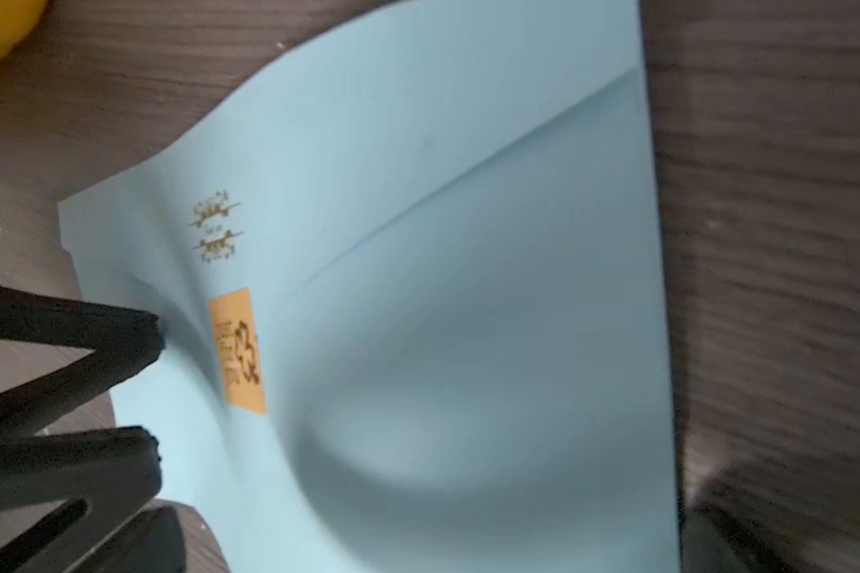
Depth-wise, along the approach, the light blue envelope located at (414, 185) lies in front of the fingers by 1.3 inches.
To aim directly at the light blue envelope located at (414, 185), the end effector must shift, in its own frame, up.
